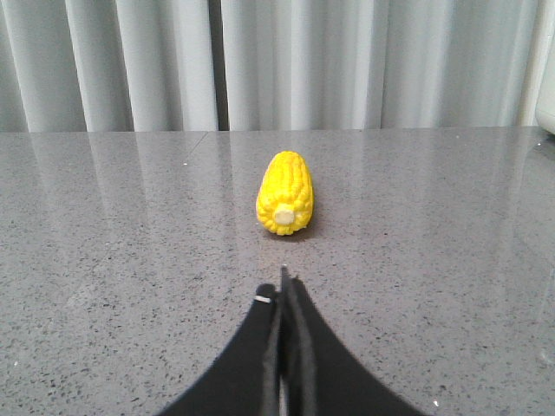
Q1. What advance is still needed to bring the fingertips level with the corn?
A1. 23.6 centimetres along the approach axis.

Q2. Lateral shift needed to align the end effector with the corn?
A2. 0.5 centimetres right, more or less.

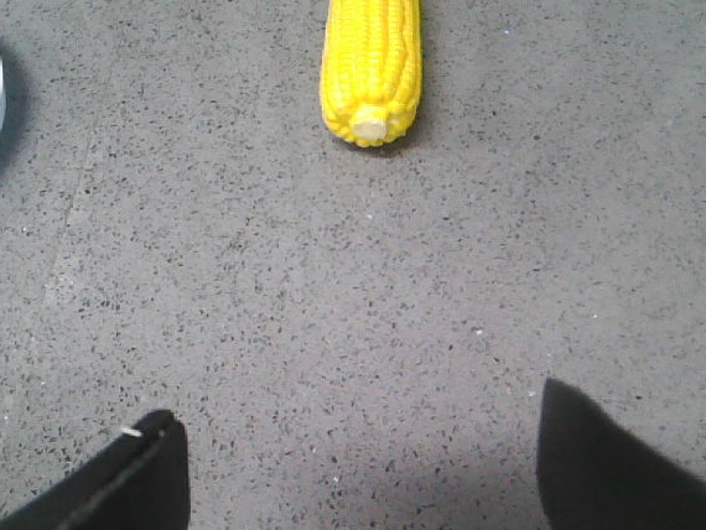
Q3. What advance is still needed to bring the fingertips level with the corn?
A3. 21.0 centimetres along the approach axis.

Q4. Lateral shift needed to align the end effector with the corn?
A4. 0.3 centimetres right, more or less.

